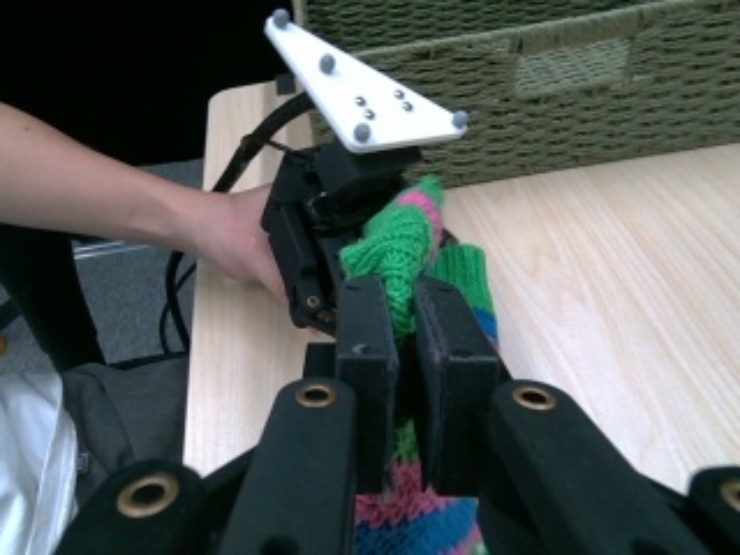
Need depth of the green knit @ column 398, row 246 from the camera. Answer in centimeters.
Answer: 12.5
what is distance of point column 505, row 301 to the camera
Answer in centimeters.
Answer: 33.6
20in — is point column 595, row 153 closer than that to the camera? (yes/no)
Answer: Yes
